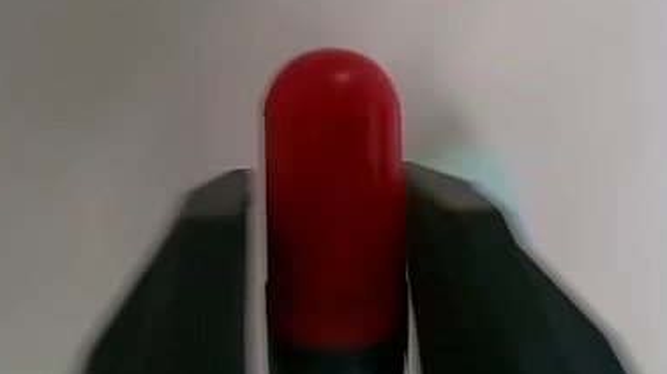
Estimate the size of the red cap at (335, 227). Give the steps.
Physical span ≈ 3.7 cm
Edges: (333, 50), (337, 348)
Span in the image = √((337 − 333)² + (348 − 50)²) = 298 px
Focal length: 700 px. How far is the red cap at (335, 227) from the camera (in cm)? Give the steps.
Distance = focal length × physical span ÷ span in the image = 700 × 3.7 ÷ 298 = 8.7 cm
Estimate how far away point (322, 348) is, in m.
0.086
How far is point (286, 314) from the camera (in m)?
0.087
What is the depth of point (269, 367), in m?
0.091
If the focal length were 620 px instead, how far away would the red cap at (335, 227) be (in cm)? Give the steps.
Distance = focal length × physical span ÷ span in the image = 620 × 3.7 ÷ 298 = 7.7 cm
